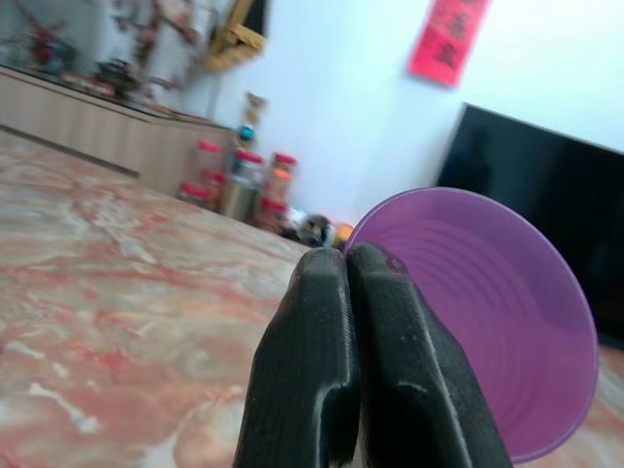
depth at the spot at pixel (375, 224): 5.2 inches
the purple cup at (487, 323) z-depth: 5.3 inches
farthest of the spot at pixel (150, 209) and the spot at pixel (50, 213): The spot at pixel (150, 209)
